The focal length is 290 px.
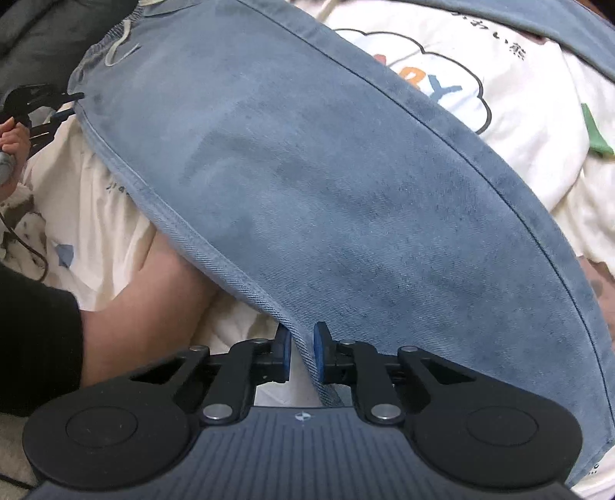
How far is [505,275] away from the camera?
0.522 ft

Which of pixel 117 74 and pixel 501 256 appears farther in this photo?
pixel 117 74

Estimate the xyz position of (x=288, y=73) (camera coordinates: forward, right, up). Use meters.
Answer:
(0.213, -0.016, 0.170)

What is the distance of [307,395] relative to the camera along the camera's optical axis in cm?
18.3

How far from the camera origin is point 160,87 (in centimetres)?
25.1

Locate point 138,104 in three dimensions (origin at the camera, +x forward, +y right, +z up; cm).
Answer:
(25.7, -19.9, 19.0)

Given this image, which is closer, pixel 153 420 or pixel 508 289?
pixel 153 420

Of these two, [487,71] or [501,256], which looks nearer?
[501,256]

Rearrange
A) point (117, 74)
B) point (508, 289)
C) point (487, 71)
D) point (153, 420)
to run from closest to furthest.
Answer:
1. point (153, 420)
2. point (508, 289)
3. point (487, 71)
4. point (117, 74)

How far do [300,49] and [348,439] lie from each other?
0.946 ft

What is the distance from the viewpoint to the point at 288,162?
0.674 ft

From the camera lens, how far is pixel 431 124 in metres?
0.18

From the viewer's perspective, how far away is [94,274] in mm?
237

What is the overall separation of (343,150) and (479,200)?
0.10 m

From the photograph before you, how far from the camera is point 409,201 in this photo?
0.596 feet

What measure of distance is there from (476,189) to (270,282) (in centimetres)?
16.1

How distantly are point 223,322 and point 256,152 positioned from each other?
135 mm

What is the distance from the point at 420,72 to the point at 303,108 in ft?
0.37

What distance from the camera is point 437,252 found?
0.17 metres

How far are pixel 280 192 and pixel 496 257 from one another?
162mm

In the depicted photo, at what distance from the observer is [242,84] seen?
22.3cm

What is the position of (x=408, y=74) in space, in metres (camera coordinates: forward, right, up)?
(0.196, 0.089, 0.164)

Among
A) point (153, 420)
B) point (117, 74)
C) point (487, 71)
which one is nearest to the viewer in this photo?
point (153, 420)
